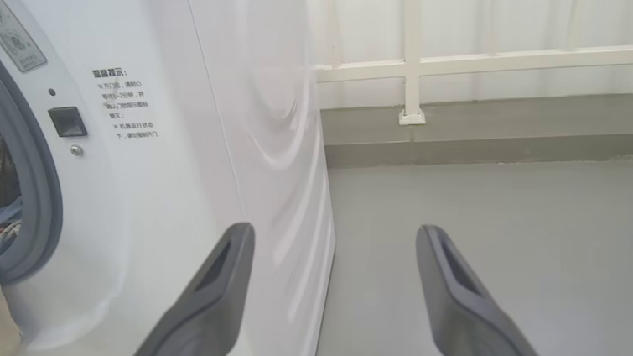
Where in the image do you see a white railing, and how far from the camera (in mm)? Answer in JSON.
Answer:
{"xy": [541, 57], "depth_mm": 1089}

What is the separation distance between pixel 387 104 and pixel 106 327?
1.092 metres

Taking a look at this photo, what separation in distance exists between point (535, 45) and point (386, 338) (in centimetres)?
90.7

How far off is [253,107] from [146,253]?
0.528ft

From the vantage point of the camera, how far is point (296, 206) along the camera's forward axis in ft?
1.764

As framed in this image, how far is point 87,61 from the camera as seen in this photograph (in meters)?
0.252

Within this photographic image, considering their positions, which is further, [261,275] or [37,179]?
[261,275]

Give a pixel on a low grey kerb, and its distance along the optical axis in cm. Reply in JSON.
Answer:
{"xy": [583, 127], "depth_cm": 104.5}

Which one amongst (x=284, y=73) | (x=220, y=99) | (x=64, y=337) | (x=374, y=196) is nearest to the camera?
(x=220, y=99)

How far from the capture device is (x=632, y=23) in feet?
3.408

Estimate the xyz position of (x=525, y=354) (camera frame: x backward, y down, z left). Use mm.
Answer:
(-67, 30, -36)

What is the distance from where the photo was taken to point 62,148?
1.020 feet

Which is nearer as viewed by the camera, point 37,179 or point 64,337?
point 37,179

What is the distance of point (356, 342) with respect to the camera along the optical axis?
2.139ft

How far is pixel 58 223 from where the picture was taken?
352 millimetres

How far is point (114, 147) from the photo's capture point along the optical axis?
0.917 ft

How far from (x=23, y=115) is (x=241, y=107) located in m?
0.162

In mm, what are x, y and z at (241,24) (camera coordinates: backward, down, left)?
(-365, -133, 65)

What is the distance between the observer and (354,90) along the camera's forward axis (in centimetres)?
131.0
